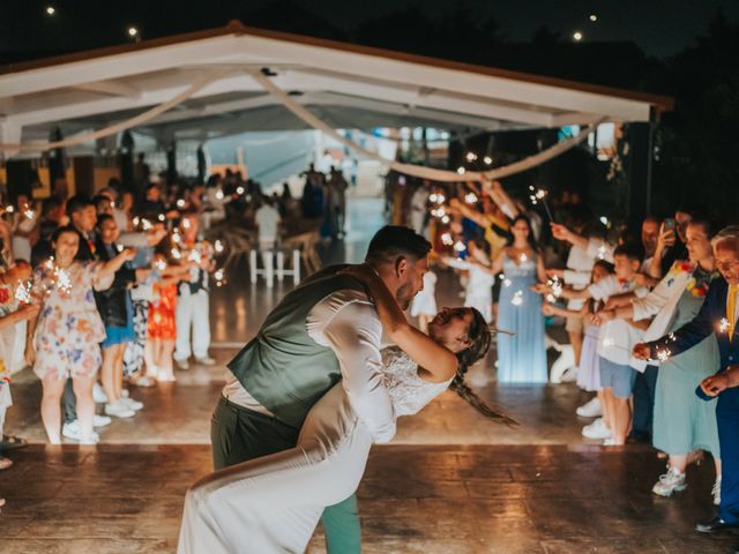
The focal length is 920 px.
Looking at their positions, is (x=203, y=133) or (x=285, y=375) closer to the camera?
(x=285, y=375)

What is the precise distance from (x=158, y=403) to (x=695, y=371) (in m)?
4.59

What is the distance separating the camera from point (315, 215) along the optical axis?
19359mm

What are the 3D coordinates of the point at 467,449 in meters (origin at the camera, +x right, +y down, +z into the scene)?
(0.66, 1.17, 6.22)

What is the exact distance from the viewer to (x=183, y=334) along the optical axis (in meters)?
9.12

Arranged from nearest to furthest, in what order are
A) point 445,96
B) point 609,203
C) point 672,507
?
point 672,507 < point 445,96 < point 609,203

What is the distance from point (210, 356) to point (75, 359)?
3.35 meters

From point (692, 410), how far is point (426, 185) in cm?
1280

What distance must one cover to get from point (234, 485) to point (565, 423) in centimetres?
479

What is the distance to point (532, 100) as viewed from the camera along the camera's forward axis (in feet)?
30.6

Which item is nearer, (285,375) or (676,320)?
(285,375)

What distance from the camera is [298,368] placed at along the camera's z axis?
3330mm

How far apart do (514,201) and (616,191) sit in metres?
4.68

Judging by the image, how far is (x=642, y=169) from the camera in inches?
359

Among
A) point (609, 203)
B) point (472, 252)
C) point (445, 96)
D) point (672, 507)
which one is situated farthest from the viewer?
point (609, 203)

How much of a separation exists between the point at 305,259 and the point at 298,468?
1222 cm

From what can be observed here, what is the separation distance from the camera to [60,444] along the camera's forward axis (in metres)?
6.25

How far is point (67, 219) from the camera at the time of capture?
762cm

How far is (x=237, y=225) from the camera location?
1627 centimetres

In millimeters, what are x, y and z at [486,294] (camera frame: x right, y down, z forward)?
(1262, 193, 9914)

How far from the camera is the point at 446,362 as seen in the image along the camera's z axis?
3.26 metres

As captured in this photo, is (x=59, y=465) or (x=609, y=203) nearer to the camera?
(x=59, y=465)

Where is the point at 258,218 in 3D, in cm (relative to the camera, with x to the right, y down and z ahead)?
(-176, -92, 1458)
